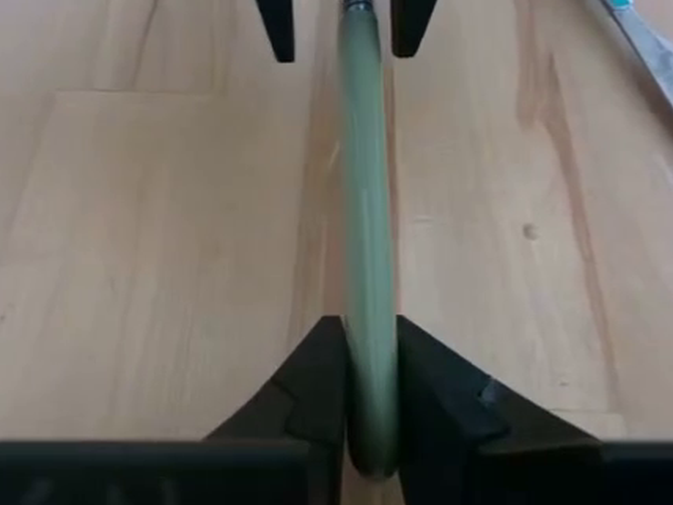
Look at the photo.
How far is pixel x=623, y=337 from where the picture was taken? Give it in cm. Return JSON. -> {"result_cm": 11.7}
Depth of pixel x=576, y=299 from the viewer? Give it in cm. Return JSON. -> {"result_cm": 12.0}
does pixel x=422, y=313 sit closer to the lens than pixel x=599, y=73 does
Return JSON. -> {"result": true}
